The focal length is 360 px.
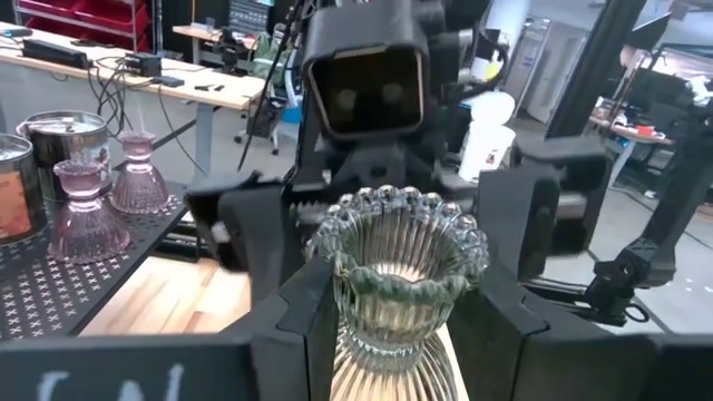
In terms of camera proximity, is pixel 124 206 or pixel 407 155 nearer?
pixel 407 155

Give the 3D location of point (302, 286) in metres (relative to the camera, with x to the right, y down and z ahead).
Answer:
(-0.012, 0.018, 0.077)

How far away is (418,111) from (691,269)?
3.81 m

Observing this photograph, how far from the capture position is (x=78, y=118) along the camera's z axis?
44.4 centimetres

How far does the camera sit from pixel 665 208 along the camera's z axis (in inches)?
23.48

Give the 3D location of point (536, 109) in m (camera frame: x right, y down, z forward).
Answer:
(2.635, -1.400, 5.340)

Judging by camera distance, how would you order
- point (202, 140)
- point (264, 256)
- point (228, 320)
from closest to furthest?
point (264, 256), point (228, 320), point (202, 140)

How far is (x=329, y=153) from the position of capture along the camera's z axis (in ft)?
0.56

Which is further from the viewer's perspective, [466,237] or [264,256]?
[264,256]

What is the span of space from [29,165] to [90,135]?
0.09 metres

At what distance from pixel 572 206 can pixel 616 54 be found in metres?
0.44

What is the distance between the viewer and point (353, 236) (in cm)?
9.1

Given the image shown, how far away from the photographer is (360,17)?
14.3cm

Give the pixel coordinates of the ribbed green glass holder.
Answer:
[398,273]

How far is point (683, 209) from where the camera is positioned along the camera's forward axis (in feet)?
1.90

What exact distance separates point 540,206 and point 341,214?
0.295 feet

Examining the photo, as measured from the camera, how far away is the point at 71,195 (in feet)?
1.20

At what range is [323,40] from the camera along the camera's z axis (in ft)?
0.45
